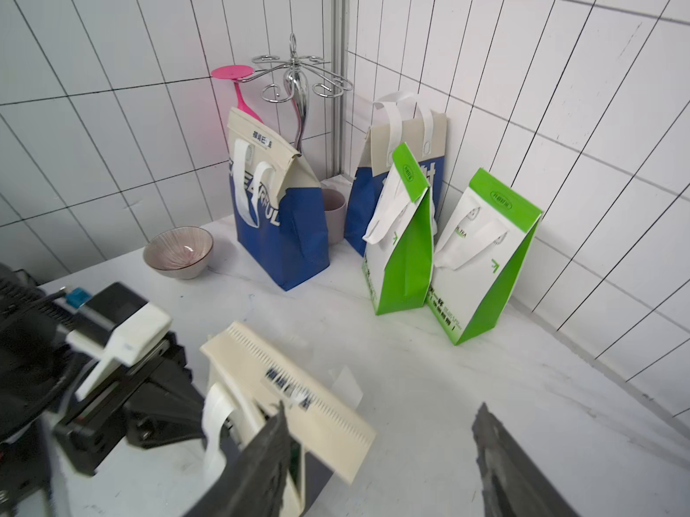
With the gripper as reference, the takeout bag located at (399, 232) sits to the right.
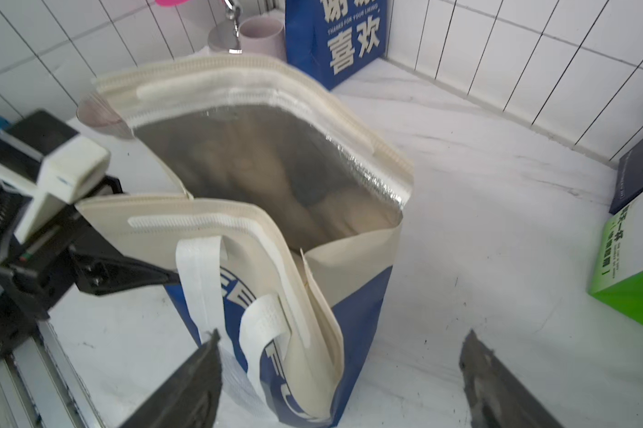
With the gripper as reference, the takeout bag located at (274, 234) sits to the left.
